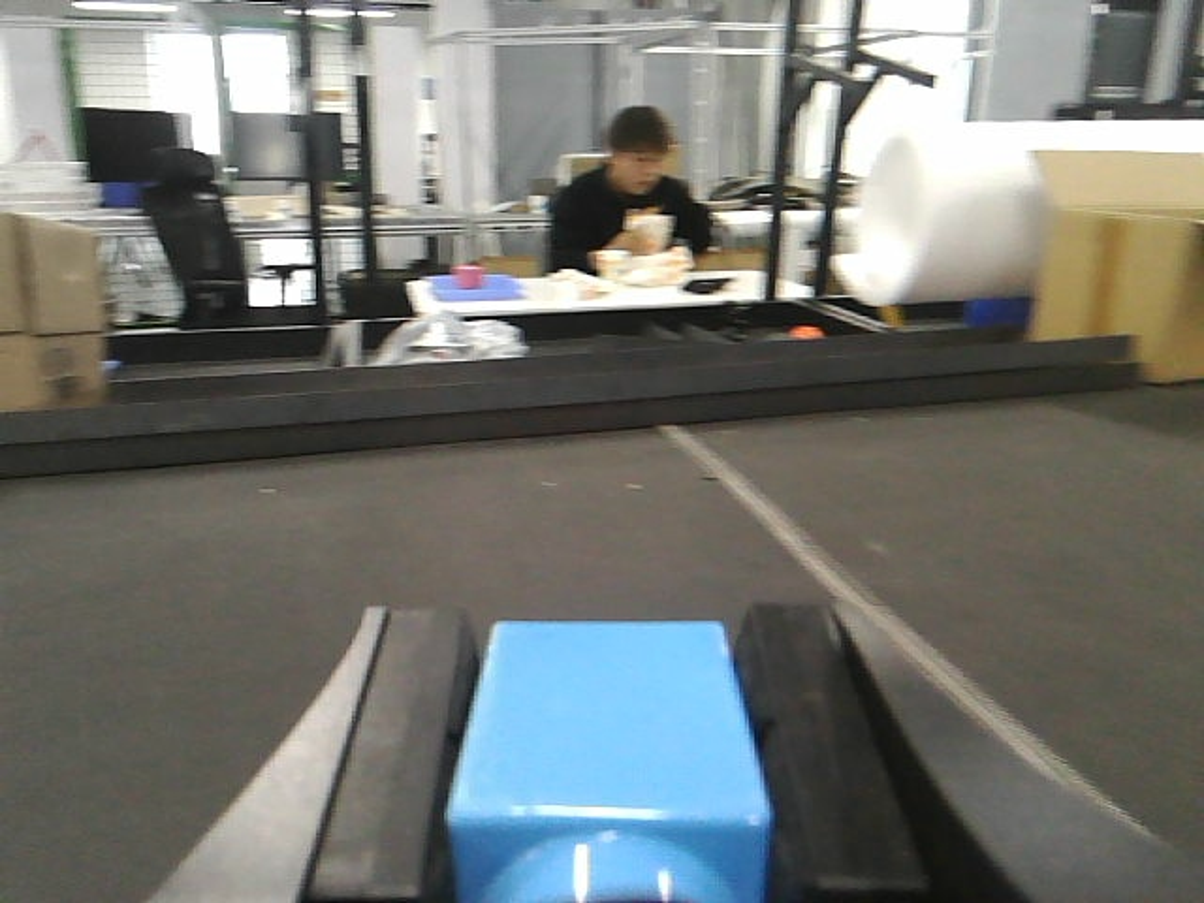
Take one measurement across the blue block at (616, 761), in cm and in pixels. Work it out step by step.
Actual size ≈ 2.7 cm
Edges: (458, 761), (759, 761)
Size in the image = 759 - 458 = 301 px
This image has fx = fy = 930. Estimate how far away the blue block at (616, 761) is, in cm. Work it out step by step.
Distance from the camera = focal length × actual size / size in the image = 930 × 2.7 / 301 = 8.3 cm
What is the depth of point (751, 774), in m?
0.08
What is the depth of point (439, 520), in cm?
90.1
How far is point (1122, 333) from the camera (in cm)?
136.6
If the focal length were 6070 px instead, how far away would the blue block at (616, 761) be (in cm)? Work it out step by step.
Distance from the camera = focal length × actual size / size in the image = 6070 × 2.7 / 301 = 54.4 cm
